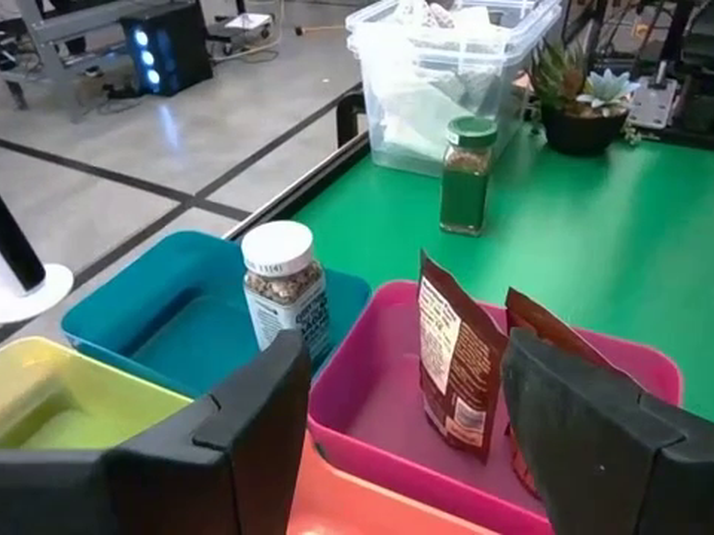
**Estimate the position of the reddish-brown packet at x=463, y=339 with respect to the gripper's fingertips: three numbers x, y, z in cm, camera axes x right, y down, z forward.**
(4.3, 1.6, 13.9)

